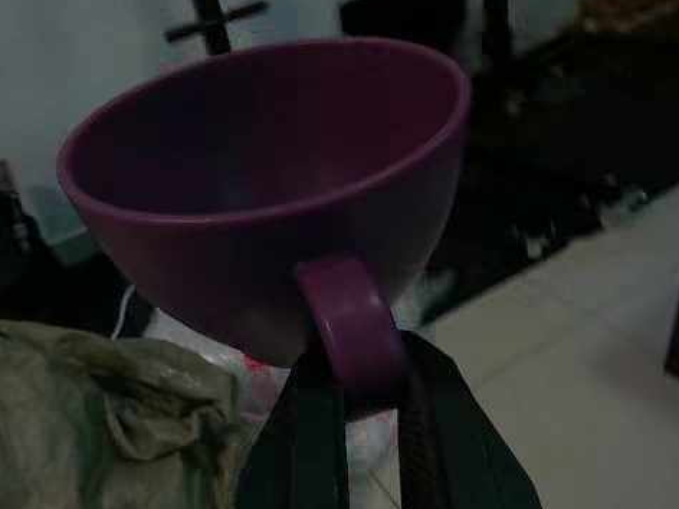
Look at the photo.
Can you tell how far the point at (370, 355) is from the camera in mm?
87
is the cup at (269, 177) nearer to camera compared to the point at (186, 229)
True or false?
False
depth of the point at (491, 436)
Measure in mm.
79
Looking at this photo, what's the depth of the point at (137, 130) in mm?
153
